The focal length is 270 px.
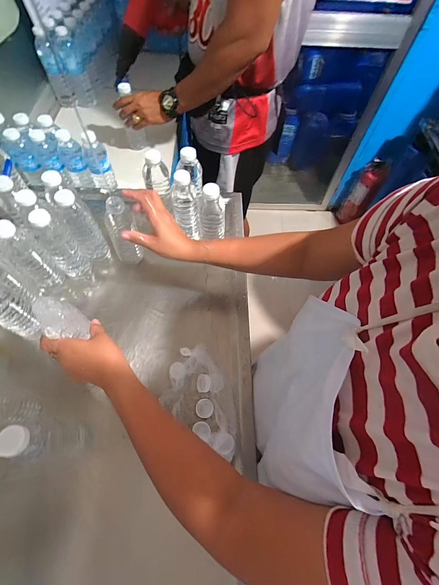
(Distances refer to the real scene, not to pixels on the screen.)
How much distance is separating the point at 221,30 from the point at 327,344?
0.639m

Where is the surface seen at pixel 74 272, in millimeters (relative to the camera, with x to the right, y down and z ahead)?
(-314, -43, 577)

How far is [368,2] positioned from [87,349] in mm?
1532

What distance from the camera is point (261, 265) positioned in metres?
0.487

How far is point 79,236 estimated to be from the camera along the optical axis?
538mm

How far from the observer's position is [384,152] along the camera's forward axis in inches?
58.86

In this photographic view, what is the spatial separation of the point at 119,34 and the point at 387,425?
142.4 cm

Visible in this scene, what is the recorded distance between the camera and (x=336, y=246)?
443mm

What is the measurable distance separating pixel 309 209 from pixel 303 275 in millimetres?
1589

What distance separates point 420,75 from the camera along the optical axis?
1.251 meters

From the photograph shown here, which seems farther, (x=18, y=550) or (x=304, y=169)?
(x=304, y=169)

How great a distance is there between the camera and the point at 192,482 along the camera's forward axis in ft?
0.955

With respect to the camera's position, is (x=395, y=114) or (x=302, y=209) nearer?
(x=395, y=114)

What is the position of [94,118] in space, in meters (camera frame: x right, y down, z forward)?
(-0.416, -0.580, 0.889)

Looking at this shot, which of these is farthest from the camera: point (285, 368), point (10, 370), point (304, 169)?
point (304, 169)

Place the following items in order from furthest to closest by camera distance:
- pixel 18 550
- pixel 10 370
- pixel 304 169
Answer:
1. pixel 304 169
2. pixel 10 370
3. pixel 18 550

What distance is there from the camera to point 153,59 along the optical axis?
1.138 m

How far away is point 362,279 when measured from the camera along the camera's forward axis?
0.284 m

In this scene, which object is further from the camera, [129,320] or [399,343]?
[129,320]

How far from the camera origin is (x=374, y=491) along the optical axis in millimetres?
188

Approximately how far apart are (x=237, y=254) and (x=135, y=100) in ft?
1.805

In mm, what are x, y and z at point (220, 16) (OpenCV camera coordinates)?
(3, -647, 628)

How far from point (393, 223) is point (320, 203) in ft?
5.760
